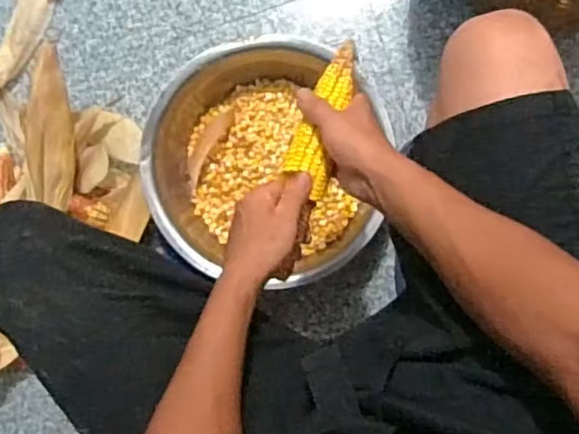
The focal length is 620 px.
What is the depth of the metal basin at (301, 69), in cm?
87.5
